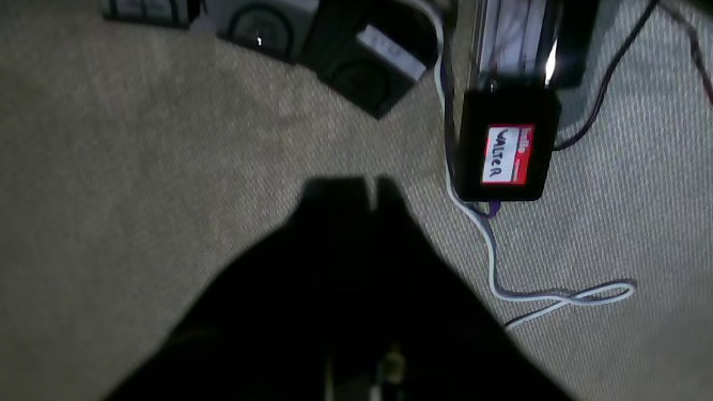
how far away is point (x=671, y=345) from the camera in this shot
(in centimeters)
89.1 centimeters
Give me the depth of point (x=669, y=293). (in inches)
32.7 inches
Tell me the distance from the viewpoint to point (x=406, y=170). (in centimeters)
73.0 centimeters
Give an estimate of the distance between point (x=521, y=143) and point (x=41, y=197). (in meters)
0.607 meters
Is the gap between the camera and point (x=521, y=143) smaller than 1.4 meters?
yes
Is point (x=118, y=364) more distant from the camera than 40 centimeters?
yes
